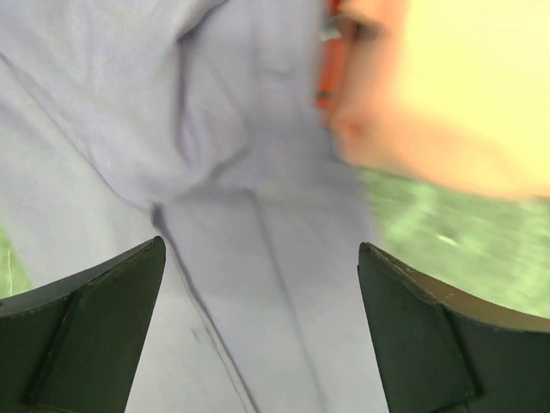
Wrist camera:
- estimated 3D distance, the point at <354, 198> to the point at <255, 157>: 8.5 cm
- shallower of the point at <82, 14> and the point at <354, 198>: the point at <82, 14>
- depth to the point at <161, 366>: 26.6 cm
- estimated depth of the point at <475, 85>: 15.2 cm
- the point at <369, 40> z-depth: 16.1 cm
